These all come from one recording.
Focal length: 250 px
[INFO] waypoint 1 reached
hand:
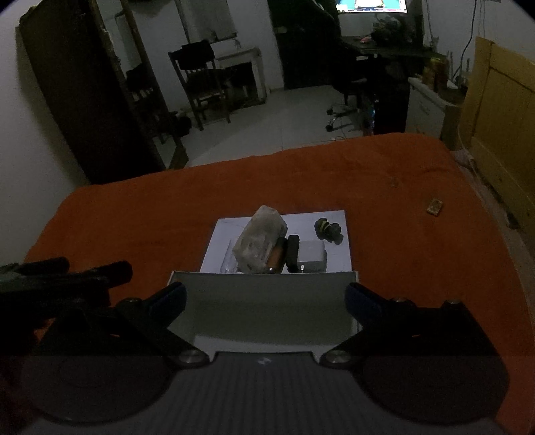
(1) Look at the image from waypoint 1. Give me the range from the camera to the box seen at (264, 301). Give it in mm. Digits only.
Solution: 514
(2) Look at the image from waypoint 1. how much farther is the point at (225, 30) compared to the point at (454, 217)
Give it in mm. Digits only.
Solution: 1760
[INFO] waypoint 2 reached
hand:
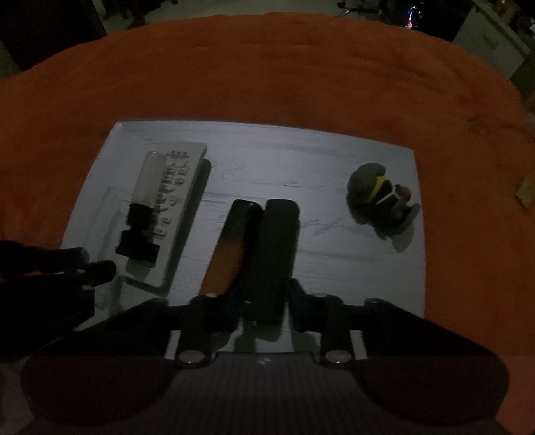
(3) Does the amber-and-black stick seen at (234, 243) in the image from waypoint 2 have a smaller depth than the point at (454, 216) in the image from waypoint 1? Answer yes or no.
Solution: Yes.
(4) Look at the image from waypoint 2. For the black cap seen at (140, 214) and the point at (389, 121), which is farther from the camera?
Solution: point at (389, 121)
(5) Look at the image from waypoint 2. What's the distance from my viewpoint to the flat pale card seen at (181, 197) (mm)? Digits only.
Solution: 187
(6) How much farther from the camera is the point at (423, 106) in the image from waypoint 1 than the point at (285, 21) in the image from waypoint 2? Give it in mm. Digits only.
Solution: 612
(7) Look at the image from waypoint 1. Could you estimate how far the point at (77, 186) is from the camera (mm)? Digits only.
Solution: 1432
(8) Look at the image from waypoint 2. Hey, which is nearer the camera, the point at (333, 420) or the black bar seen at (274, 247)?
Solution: point at (333, 420)
